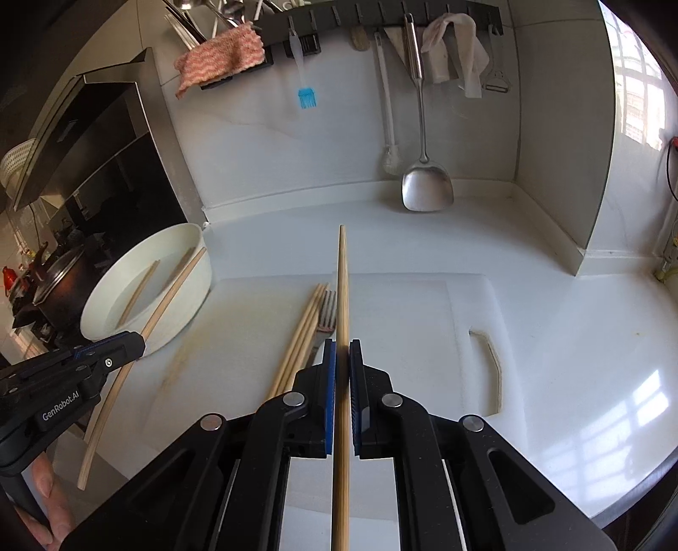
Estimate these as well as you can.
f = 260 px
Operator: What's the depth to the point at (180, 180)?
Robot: Maybe 485 mm.
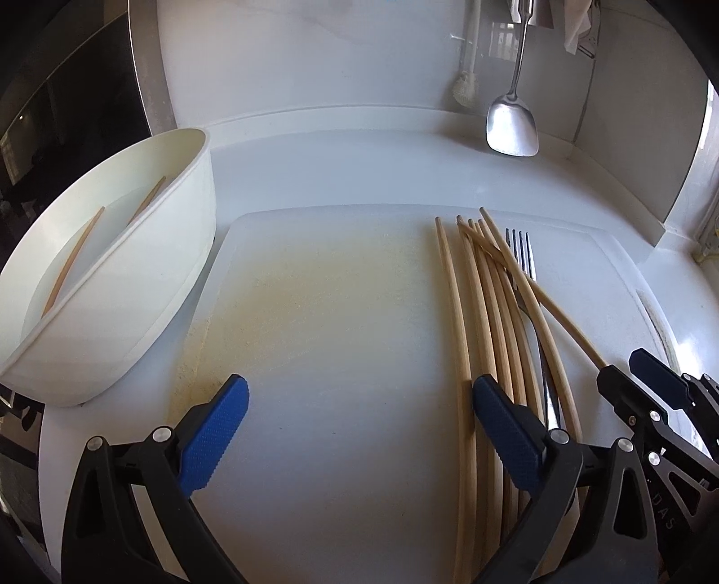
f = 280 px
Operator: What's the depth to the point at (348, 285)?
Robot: Maybe 154 mm.
